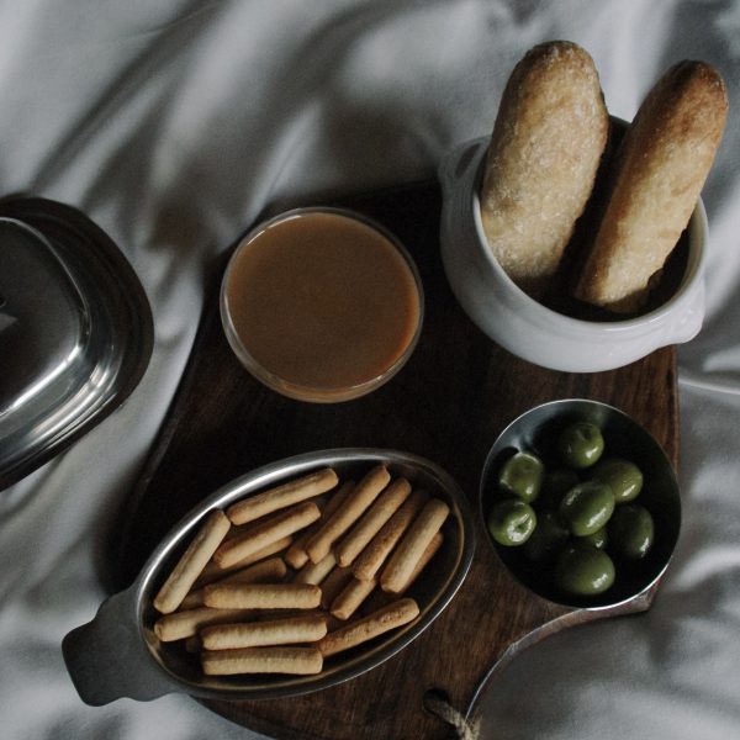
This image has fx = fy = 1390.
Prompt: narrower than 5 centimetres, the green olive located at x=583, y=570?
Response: Yes

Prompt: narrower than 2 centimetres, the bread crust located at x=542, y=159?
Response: No

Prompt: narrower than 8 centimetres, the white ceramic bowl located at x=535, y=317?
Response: No

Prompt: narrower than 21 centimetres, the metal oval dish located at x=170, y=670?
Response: Yes

